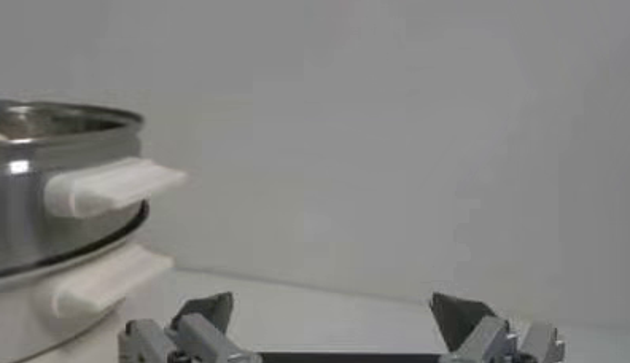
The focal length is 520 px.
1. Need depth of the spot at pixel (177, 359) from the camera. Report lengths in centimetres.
about 14.4 centimetres
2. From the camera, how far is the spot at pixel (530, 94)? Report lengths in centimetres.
about 53.8 centimetres
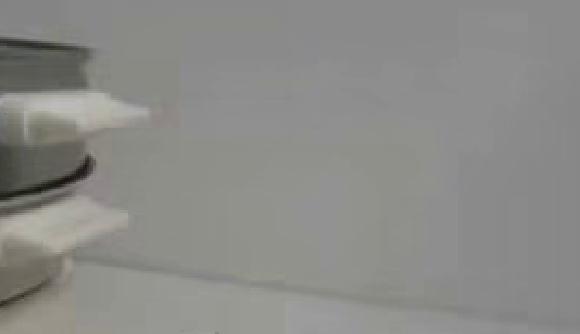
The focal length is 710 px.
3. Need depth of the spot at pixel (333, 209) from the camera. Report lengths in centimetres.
about 67.1 centimetres
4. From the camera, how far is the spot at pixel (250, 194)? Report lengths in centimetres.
about 68.6 centimetres
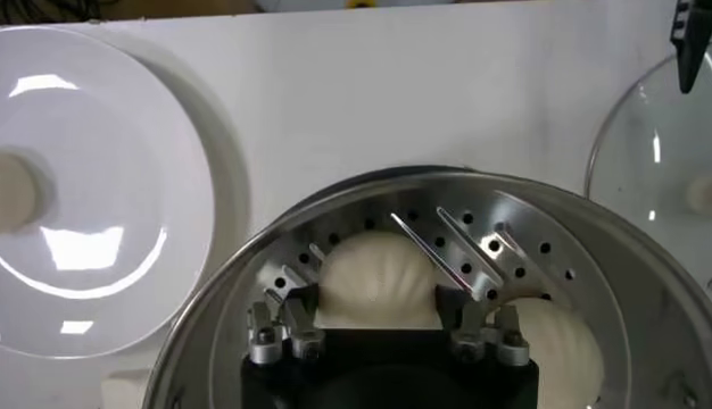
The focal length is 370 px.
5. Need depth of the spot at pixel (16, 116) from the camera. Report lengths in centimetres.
about 37.2 centimetres
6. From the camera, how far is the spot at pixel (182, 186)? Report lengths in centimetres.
about 36.9 centimetres
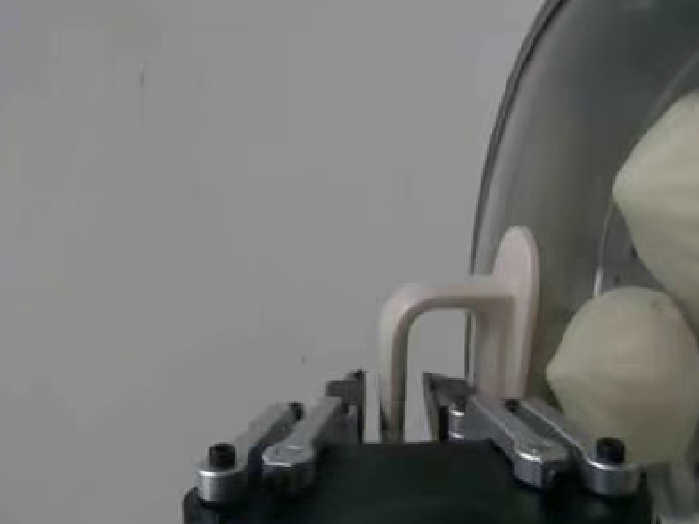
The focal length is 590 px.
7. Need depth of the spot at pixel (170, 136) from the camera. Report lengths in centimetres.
about 46.9 centimetres
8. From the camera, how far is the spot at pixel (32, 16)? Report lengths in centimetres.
about 45.4 centimetres
